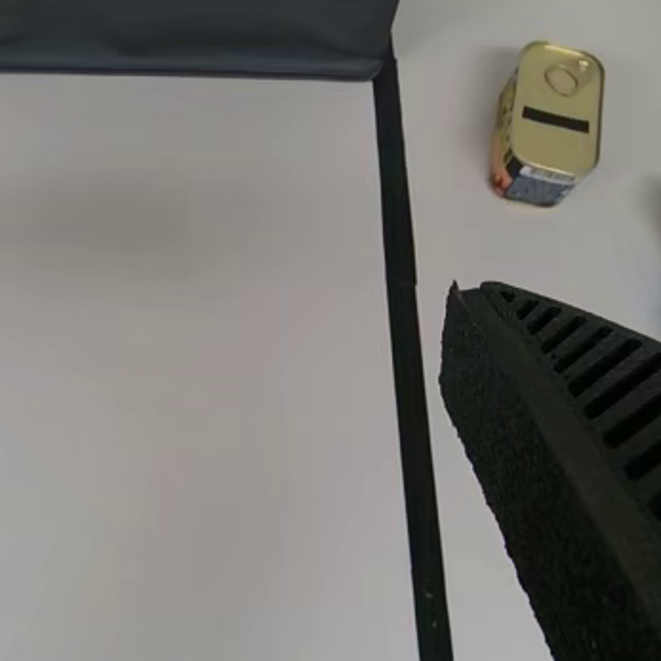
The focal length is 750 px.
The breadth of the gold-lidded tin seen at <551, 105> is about 0.061 meters.
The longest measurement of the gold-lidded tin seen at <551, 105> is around 0.107 meters.
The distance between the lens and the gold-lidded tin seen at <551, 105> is 0.475 meters.
